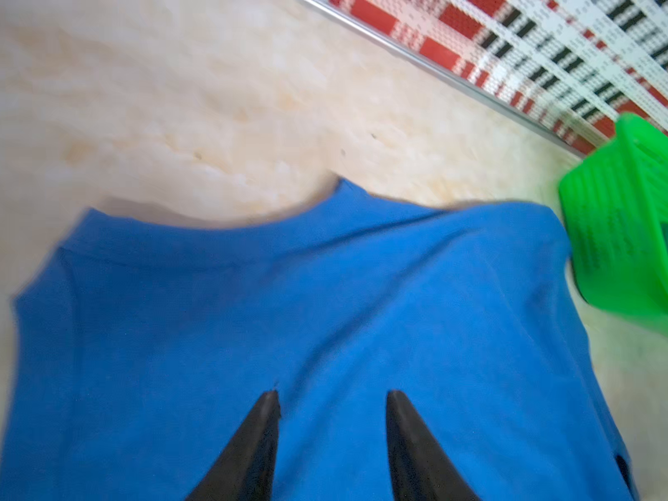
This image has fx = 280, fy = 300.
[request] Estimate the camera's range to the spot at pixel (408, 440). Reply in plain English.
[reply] 7.2 cm.
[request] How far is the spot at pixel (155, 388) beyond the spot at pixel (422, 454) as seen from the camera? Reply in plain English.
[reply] Around 9.2 cm deeper.
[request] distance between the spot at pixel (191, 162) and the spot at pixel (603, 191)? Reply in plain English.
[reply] It comes to 47.4 cm.
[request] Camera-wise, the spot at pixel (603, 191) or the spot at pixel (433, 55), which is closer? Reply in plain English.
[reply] The spot at pixel (603, 191), I think.
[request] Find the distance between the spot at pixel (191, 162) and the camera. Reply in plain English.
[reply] The spot at pixel (191, 162) sits about 20.9 cm away.
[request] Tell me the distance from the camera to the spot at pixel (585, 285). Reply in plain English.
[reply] That's 36.5 cm.
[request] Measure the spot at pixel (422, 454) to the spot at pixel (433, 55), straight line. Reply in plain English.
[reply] Best guess: 49.3 cm.
